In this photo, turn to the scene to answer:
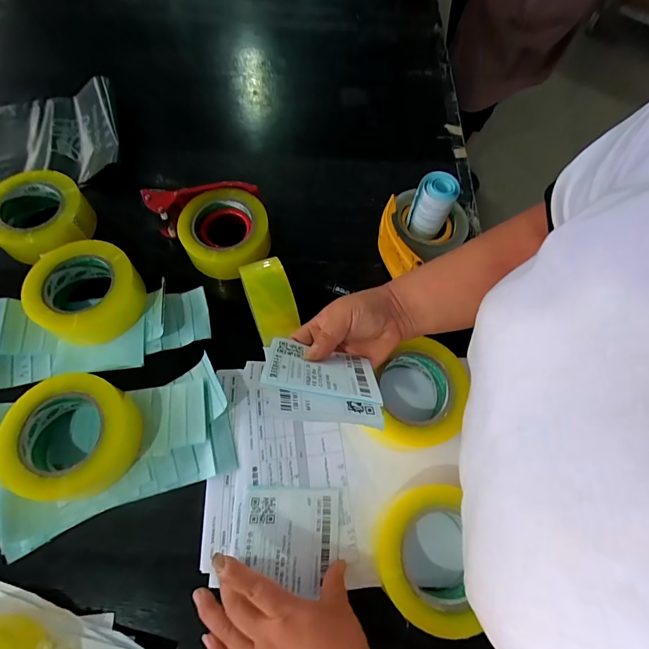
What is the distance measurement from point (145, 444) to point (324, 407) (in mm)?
244

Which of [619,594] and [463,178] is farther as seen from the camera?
[463,178]

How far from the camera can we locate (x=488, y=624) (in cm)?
21.7

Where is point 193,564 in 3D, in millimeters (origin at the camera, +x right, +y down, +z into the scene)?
(-139, 255, 385)

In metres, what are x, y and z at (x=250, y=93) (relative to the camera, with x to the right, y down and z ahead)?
(-0.153, -0.473, 0.777)

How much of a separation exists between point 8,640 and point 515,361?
49.0 centimetres

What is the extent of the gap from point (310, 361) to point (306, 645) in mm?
233

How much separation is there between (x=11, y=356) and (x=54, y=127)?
421 mm

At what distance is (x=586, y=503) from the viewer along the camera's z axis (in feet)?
0.609

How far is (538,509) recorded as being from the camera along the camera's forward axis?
208 mm

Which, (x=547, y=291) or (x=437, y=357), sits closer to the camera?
(x=547, y=291)

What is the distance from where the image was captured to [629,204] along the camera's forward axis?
0.200 meters

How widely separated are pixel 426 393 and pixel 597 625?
32.0 centimetres

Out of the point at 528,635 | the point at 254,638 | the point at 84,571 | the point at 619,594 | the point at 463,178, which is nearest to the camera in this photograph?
the point at 619,594

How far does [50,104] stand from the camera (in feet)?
2.139

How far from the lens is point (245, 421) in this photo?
1.450 feet

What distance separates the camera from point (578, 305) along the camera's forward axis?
21.2cm

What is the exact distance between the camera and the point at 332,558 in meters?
0.388

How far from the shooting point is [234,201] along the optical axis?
0.534 meters

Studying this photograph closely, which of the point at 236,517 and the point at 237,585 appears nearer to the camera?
the point at 237,585

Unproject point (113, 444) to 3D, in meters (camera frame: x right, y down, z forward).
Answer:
(-0.231, 0.132, 0.398)

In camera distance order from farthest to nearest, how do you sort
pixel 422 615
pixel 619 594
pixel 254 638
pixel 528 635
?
pixel 422 615 > pixel 254 638 > pixel 528 635 > pixel 619 594

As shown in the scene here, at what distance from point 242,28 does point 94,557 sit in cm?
114.7
